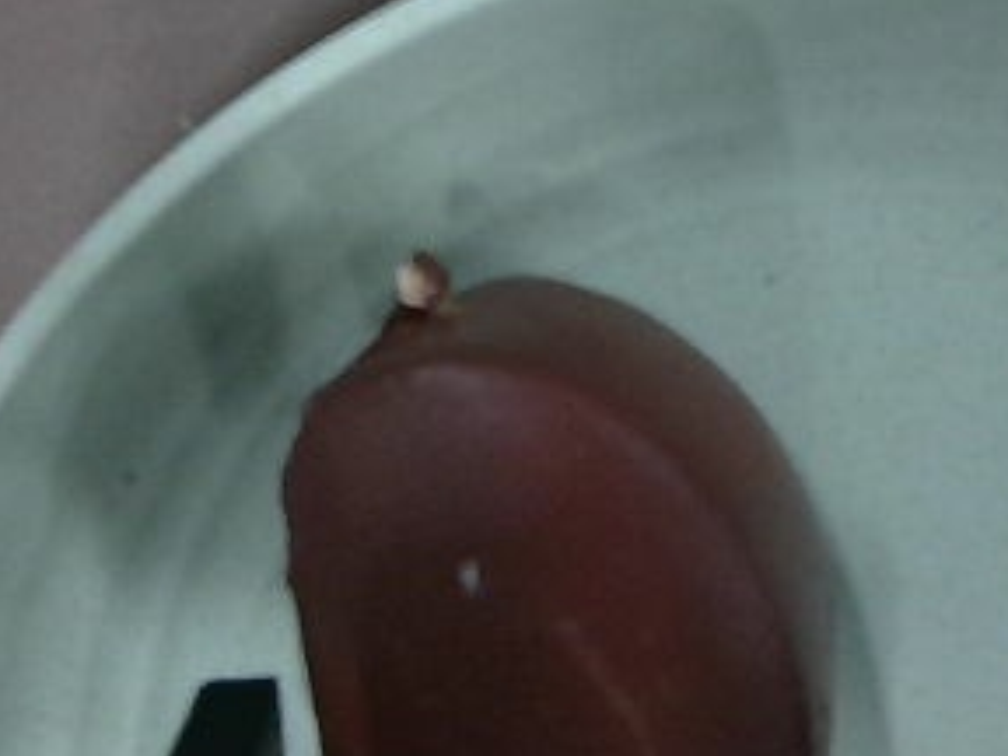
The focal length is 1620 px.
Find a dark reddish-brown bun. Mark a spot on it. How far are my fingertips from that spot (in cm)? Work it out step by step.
Where the fingertips would meet: at (684, 737), depth ≈ 16.0 cm
Dark reddish-brown bun: at (551, 659), depth ≈ 12.3 cm
Ahead = object depth - fingertip depth = 12.3 - 16.0 = -3.7 cm
Right of the fingertips ≈ -1.3 cm
Down from the fingertips ≈ -2.0 cm
Straight-line distance = sqrt(ahead^2 + right^2 + down^2) = sqrt((-3.7)^2 + (-1.3)^2 + (-2.0)^2) = 4.4 cm
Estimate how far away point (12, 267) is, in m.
0.162
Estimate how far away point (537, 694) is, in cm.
12.3
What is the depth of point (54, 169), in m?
0.160
